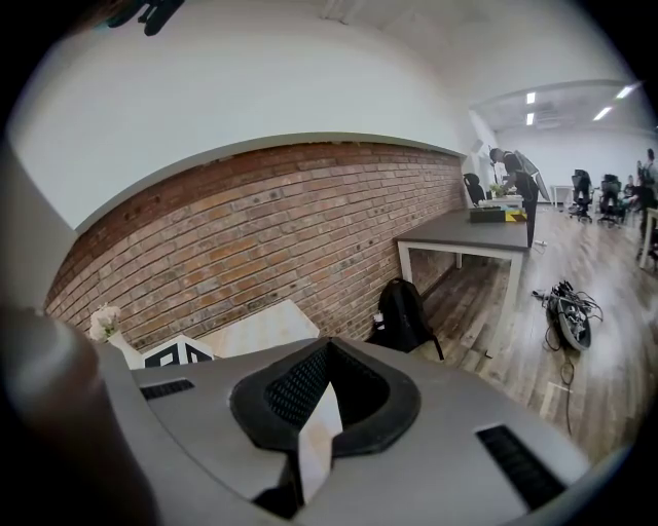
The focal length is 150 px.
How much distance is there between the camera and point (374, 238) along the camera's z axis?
3.316 ft

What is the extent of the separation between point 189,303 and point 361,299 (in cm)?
99.4

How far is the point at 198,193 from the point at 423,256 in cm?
165.6

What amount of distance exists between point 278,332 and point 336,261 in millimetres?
549

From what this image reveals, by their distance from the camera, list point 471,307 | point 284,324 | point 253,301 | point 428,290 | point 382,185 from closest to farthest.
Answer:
point 284,324 → point 253,301 → point 382,185 → point 471,307 → point 428,290

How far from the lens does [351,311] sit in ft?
3.305

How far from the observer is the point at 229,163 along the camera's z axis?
1.911 feet

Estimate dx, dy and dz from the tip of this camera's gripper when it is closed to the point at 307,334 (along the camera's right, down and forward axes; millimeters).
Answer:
(-54, 151, 301)

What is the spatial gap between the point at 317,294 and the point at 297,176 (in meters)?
0.653

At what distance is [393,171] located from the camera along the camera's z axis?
1.020m

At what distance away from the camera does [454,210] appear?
4.706ft

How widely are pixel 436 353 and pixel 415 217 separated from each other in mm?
1073

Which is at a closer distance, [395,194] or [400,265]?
[395,194]

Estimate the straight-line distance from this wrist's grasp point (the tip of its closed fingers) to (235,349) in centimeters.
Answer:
46.2

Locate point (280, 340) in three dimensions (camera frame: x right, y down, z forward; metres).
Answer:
(-0.142, 0.227, 0.405)

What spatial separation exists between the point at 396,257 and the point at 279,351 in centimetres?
118.3

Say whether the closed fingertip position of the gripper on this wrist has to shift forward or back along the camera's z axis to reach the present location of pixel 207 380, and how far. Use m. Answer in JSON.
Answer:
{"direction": "back", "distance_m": 0.064}

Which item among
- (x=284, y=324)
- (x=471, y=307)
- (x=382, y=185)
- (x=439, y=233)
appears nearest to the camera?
(x=284, y=324)

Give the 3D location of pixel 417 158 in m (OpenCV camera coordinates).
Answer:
(0.793, -0.926, 1.141)

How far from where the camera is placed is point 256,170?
64.3cm

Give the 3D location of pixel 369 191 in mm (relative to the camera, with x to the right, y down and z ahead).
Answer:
(258, -455, 946)

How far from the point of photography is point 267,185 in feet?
2.231

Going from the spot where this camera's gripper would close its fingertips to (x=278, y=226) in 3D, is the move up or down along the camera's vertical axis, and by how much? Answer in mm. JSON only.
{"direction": "up", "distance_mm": 224}

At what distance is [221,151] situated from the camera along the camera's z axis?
484 millimetres

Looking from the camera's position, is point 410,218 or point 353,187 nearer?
point 353,187

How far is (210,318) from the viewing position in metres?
0.632

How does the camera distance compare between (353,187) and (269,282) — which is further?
(353,187)
